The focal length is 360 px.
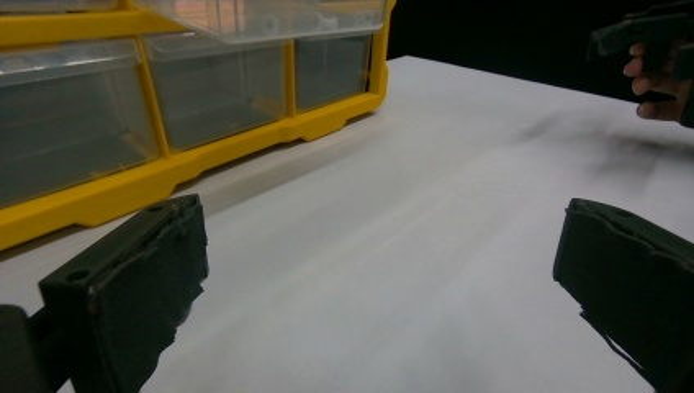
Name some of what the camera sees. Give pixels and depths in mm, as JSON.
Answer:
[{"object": "cabinet", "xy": [123, 123], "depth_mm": 228}]

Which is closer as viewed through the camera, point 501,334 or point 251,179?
point 501,334

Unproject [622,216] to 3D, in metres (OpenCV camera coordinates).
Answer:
(0.052, 0.004, 0.066)

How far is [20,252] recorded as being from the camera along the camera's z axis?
203 millimetres

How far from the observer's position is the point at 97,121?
217 millimetres

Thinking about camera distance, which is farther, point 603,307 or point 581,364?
point 581,364

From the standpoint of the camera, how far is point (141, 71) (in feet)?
0.725

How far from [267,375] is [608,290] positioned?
0.439 feet

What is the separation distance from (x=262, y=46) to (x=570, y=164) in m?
0.302

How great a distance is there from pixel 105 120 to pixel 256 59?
117 millimetres

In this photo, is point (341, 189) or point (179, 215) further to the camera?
point (341, 189)

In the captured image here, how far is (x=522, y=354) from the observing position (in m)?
0.168

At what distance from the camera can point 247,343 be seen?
0.542 ft

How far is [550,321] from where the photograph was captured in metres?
0.185

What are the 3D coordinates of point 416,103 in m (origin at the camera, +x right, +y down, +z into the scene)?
(0.090, -0.121, 0.460)

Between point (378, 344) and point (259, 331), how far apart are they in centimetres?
5.7

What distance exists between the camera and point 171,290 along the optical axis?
75 mm

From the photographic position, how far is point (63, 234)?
0.716 feet
